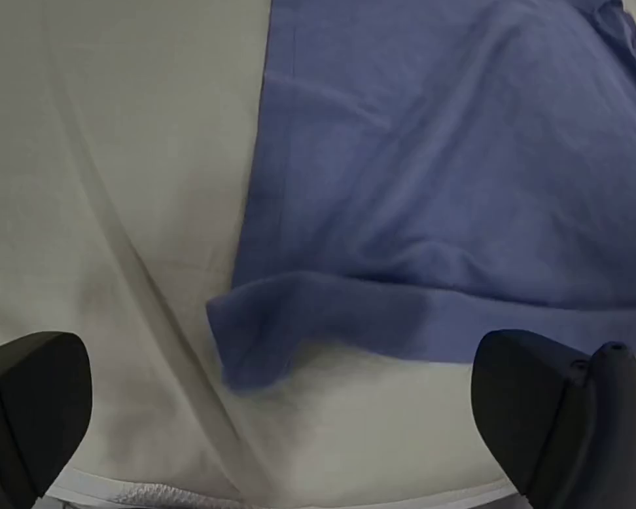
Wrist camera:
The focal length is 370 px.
Pick the nearer of pixel (150,234) and pixel (455,279). Use a full sentence.
Answer:
For pixel (150,234) versus pixel (455,279), closer to the camera is pixel (150,234).
Pixel (106,57): how much farther than pixel (195,454)? Use a full sentence.
Answer:
Behind pixel (195,454), at a greater camera distance, sits pixel (106,57), by 5.4 cm.
Check which of pixel (276,462) and pixel (455,144) is farther from the camera. Use a full sentence.
Answer:
Given pixel (276,462) and pixel (455,144), the farther one from the lens is pixel (455,144).
